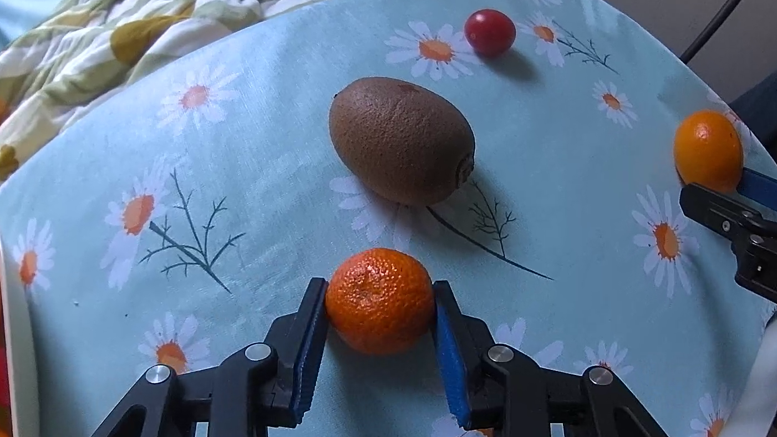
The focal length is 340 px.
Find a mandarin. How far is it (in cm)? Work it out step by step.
Position in the image: (379, 301)
Endpoints: (325, 301), (433, 301)
Span in the image = 433 − 325 = 108 px
Physical span ≈ 3.4 cm
Distance from the camera = focal length × physical span / span in the image = 340 × 3.4 / 108 = 10.7 cm
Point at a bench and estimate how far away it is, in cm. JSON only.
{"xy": [250, 173], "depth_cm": 15.1}
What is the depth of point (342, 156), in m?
0.139
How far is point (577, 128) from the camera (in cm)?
17.4
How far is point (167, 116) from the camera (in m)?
0.166
